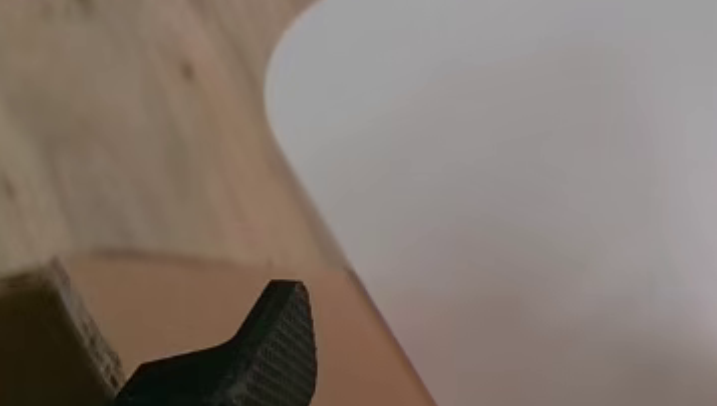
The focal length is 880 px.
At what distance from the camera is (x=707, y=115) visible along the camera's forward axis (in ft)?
1.084

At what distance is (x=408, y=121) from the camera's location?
0.372 meters

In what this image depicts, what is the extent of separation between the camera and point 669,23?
33.6cm

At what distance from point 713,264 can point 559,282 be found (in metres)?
0.063

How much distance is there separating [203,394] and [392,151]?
0.257m

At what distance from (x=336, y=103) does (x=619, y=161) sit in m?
0.122

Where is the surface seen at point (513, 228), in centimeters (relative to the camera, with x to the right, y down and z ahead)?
(6.4, 1.0, 35.7)

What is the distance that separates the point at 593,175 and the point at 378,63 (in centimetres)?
10.2

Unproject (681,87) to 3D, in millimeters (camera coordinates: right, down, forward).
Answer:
(128, -47, 334)

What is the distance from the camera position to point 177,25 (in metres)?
0.427

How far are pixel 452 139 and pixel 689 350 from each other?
0.130 metres

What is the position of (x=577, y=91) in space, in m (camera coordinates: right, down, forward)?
(0.089, -0.045, 0.348)

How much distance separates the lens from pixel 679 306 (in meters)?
0.334

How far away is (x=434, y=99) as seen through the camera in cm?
36.8

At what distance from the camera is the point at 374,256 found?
37.6 centimetres

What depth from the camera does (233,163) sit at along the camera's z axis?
41.6cm

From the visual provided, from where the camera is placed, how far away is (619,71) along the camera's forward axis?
34.2 centimetres
